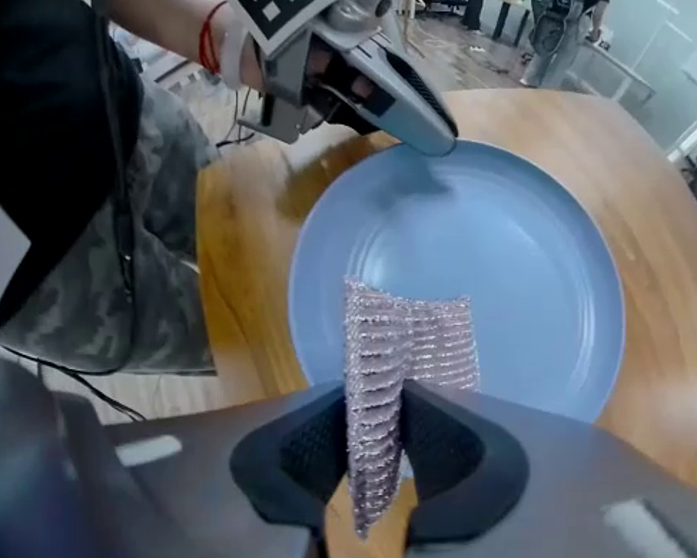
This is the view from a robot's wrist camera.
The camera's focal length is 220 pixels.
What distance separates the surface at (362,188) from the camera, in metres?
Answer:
Roughly 0.164 metres from the viewpoint.
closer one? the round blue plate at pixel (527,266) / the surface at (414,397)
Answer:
Should be the surface at (414,397).
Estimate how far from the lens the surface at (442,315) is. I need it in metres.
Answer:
About 0.116 metres.
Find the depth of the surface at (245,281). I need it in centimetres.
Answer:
It's roughly 18.4 centimetres from the lens.
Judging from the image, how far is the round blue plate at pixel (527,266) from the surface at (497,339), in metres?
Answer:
Somewhere around 0.068 metres.
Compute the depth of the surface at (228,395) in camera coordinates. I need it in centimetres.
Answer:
It's roughly 15.8 centimetres from the lens.
